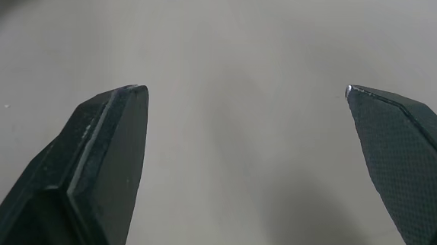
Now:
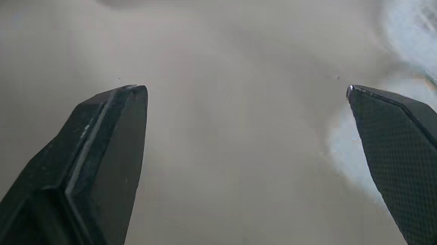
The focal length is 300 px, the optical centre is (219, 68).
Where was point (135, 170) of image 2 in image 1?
on the gripper
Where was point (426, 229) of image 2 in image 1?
on the gripper
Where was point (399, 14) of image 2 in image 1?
out of view
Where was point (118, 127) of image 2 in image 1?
on the gripper
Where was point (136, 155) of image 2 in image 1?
on the gripper
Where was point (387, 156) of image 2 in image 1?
on the gripper
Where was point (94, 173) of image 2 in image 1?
on the gripper
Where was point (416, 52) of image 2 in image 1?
out of view
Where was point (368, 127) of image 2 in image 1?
on the gripper
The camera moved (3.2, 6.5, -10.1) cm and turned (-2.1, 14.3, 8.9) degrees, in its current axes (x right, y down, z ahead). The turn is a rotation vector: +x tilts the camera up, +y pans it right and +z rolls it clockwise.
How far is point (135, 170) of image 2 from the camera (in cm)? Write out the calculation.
In image 1: it moves with the camera, so can't triangulate
Estimated depth: about 8.2 cm
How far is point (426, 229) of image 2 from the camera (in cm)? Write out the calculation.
In image 1: it moves with the camera, so can't triangulate
Estimated depth: about 6.3 cm
